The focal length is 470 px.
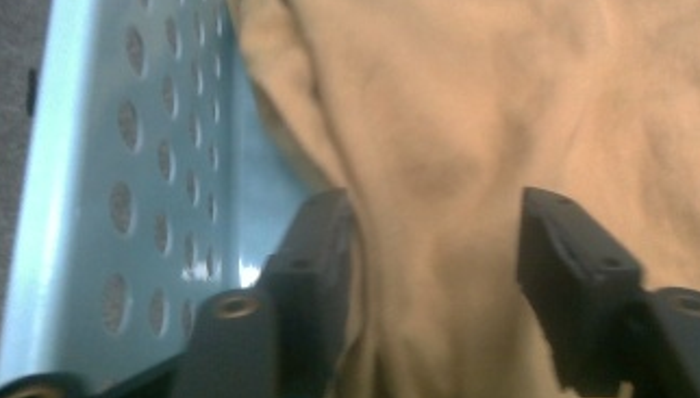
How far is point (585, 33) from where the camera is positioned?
0.141 meters

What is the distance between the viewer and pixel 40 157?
0.067m

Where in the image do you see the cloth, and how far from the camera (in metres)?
(535, 77), 0.134 metres

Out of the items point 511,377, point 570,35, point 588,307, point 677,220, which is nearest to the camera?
point 588,307

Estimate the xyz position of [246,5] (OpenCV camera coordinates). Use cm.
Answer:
(-3.1, -5.8, 14.5)

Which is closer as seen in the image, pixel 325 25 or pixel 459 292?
pixel 459 292

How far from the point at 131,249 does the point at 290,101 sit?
59 mm

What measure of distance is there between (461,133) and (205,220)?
0.070m

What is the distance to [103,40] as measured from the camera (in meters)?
0.079

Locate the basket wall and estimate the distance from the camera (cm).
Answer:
(133, 155), 8.7 cm

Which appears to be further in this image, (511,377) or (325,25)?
(325,25)

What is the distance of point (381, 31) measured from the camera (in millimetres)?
134

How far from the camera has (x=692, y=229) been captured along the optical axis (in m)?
0.116

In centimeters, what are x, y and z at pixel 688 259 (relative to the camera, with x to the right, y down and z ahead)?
(8.7, 1.6, 11.4)

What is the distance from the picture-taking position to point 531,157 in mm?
119

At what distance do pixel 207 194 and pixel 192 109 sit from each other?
2.2 cm

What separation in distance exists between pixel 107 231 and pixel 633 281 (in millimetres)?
80

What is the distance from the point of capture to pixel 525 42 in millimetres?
140

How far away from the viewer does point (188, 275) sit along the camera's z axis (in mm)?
109
